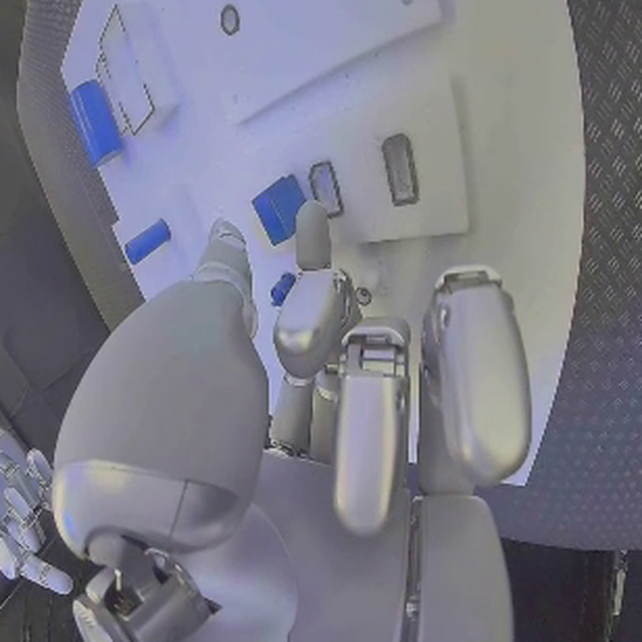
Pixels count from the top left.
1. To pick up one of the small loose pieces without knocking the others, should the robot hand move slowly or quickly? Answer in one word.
Slowly
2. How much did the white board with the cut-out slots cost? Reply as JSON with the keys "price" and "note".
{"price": null, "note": "The price can't be told from the photo."}
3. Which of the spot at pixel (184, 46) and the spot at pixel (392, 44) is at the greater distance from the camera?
I think the spot at pixel (184, 46).
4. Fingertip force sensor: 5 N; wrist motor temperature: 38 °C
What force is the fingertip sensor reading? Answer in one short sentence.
The fingertip force sensor reads 5 N.
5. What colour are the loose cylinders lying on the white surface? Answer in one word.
Blue
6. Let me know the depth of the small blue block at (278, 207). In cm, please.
12.5 centimetres or so.
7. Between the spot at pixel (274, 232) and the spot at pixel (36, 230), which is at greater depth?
The spot at pixel (36, 230) sits farther back.
